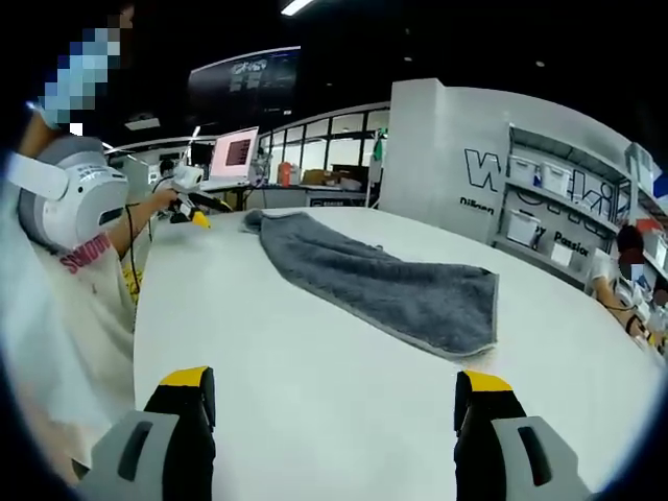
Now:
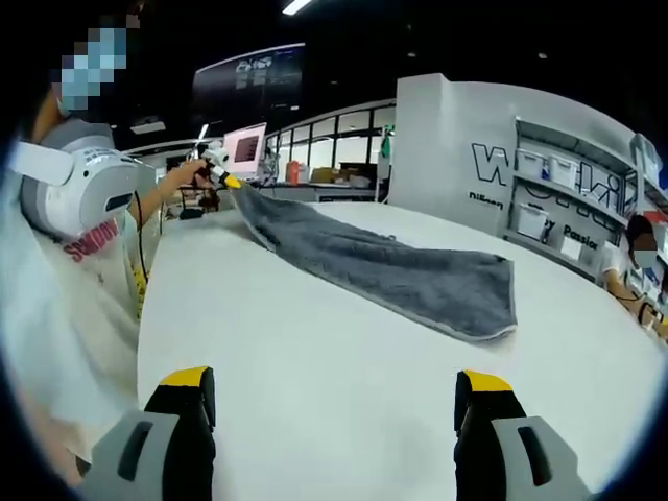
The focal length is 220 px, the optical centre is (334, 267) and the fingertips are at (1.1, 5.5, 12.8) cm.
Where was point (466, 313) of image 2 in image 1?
[446, 329]
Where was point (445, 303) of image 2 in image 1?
[426, 318]
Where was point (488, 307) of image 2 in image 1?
[470, 322]
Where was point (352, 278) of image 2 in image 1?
[336, 291]
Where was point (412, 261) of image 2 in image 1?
[396, 274]
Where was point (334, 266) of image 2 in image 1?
[319, 279]
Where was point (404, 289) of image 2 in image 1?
[387, 304]
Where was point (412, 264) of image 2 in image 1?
[396, 277]
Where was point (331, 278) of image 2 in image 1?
[316, 290]
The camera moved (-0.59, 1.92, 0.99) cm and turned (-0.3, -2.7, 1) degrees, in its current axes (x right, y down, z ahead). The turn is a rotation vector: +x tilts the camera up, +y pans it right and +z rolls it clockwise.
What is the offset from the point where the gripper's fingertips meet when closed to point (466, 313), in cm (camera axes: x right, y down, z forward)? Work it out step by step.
In image 1: (446, 329)
Lens distortion: too large to triangulate
Estimated depth ≈ 23.5 cm
Right of the camera ≈ 16.4 cm
Down from the camera ≈ 5.7 cm
Offset = (right, down, depth) − fingertips = (16.4, 5.7, 23.5) − (1.1, 5.5, 12.8) = (15.3, 0.2, 10.7) cm
Between the fingers? no
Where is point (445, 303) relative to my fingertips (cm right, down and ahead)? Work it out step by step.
In image 1: (426, 318)
Lens distortion: too large to triangulate
Estimated depth ≈ 25.6 cm
Right of the camera ≈ 14.2 cm
Down from the camera ≈ 4.6 cm
Offset = (right, down, depth) − fingertips = (14.2, 4.6, 25.6) − (1.1, 5.5, 12.8) = (13.1, -0.9, 12.8) cm
Between the fingers? no
